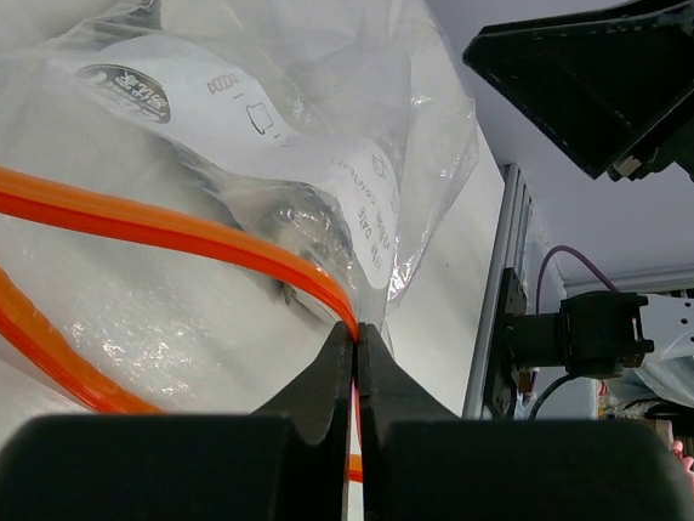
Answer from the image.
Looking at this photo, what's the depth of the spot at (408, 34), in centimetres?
roughly 48.5 cm

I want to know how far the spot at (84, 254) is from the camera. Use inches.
roughly 7.7 in

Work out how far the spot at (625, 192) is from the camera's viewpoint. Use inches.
roughly 28.3 in

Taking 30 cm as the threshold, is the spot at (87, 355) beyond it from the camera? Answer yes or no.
no

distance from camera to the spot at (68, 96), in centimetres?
roughly 20.0 cm

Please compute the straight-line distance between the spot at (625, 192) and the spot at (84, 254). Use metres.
roughly 0.760 m

